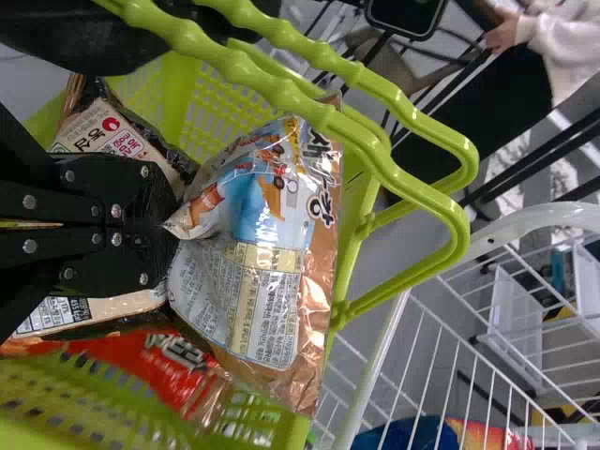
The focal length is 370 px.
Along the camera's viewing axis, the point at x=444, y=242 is 208.6 cm out.
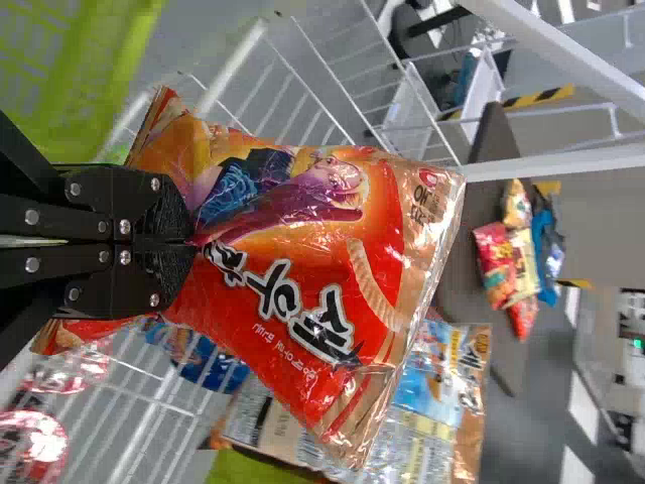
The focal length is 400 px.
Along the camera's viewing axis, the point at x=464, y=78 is 252.2 cm out.
